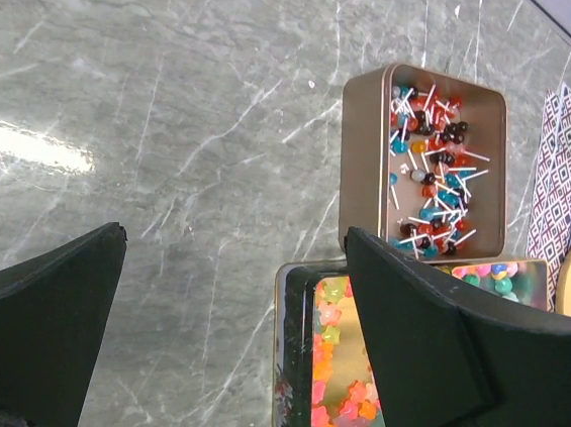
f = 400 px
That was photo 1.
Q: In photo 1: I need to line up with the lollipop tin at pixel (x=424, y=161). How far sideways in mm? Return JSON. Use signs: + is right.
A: {"right_mm": 198}
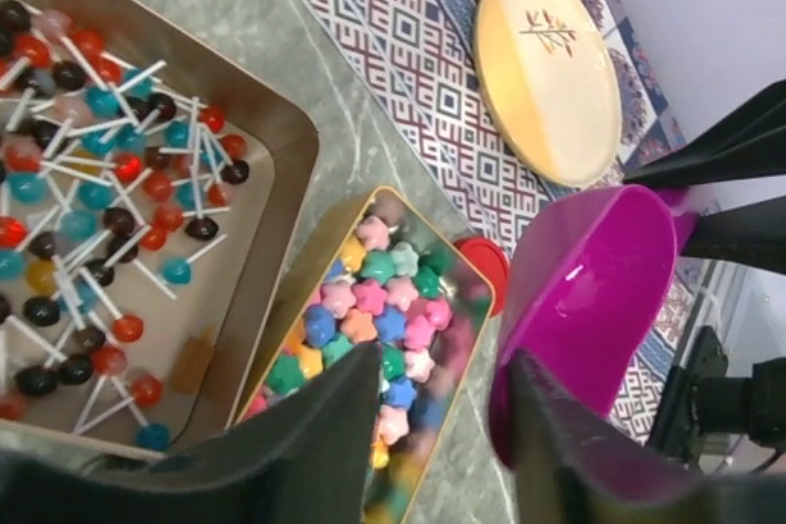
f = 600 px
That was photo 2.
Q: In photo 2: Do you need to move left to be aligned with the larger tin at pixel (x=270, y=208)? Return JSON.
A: {"result": true}
